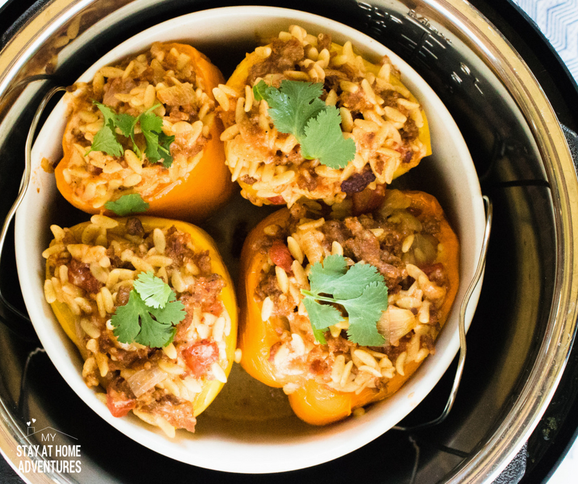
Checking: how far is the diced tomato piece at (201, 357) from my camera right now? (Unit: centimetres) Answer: About 22.8 cm
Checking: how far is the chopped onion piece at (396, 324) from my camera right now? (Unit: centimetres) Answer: About 22.9 cm
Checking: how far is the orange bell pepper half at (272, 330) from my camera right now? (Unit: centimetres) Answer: About 23.6 cm
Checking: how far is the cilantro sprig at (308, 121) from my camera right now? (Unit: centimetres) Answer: About 21.7 cm
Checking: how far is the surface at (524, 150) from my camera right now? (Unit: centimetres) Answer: About 24.0 cm
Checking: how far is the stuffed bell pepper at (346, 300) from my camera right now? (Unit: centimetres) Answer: About 22.1 cm
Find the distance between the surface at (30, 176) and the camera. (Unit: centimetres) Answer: About 23.7 cm
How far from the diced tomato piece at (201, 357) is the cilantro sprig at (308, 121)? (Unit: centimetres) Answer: About 9.5 cm
